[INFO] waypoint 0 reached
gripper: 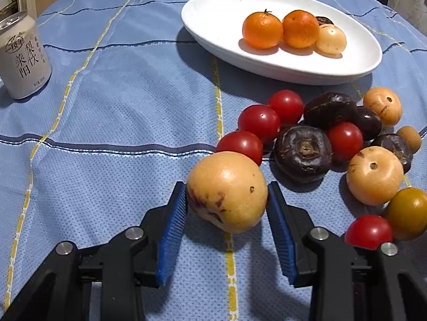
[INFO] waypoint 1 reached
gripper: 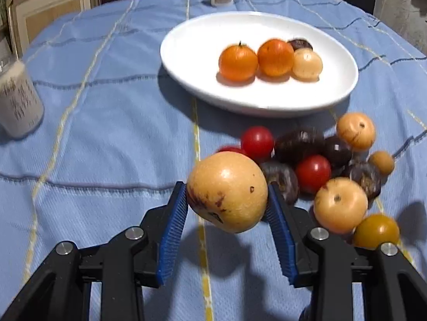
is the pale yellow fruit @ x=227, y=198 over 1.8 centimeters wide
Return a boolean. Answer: True
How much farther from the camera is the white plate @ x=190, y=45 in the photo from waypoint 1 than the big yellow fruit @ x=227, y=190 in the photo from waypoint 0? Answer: 22.0 centimeters.
